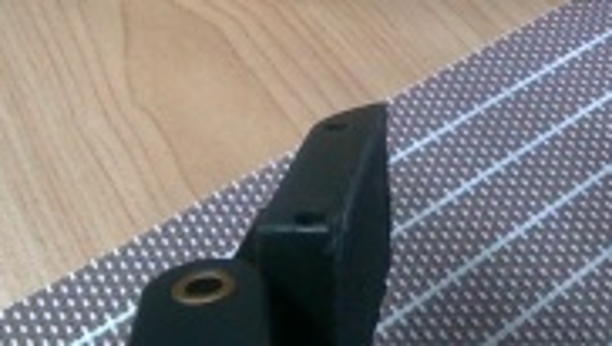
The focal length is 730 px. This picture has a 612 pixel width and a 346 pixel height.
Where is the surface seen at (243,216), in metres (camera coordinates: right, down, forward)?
(-0.010, 0.008, 0.135)

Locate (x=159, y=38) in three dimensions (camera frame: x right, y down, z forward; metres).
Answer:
(-0.030, -0.028, 0.161)

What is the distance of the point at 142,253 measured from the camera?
0.439 feet

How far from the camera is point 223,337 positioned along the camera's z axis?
0.064m

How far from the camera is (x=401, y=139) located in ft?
0.463

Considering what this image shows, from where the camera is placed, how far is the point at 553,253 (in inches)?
4.91

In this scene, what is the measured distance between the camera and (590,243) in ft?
0.409

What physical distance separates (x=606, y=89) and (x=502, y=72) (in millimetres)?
22

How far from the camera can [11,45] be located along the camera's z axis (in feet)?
0.537

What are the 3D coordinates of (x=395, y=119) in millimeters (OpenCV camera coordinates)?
(18, -11, 144)

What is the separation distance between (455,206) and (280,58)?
50 millimetres

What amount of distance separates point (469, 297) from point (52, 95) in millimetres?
91

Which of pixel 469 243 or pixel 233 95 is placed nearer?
pixel 469 243

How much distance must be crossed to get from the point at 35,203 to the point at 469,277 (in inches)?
3.07

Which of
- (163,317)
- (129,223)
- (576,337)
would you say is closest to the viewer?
(163,317)

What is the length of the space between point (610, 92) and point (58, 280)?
108 millimetres

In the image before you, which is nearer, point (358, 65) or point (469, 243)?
point (469, 243)

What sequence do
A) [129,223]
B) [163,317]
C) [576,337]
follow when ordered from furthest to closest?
[129,223], [576,337], [163,317]

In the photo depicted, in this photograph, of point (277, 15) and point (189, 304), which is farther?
point (277, 15)

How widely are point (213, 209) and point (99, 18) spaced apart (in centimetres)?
5.6

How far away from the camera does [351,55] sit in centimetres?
15.4

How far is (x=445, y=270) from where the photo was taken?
126 millimetres

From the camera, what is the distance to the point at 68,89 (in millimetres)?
156
